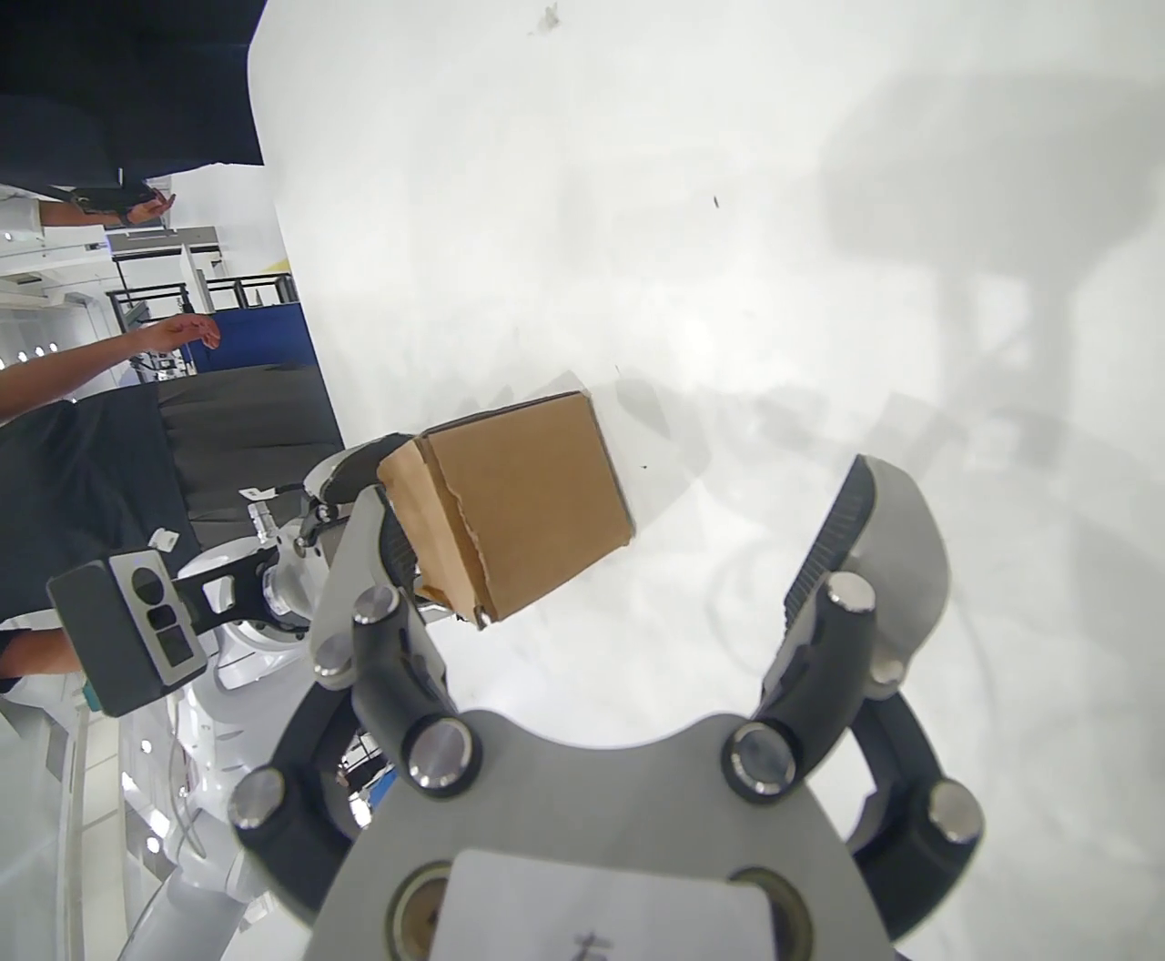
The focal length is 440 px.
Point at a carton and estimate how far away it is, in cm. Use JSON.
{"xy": [526, 500], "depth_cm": 18.7}
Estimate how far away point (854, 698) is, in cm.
6.2
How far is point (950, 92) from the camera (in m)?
0.10
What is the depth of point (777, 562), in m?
0.17
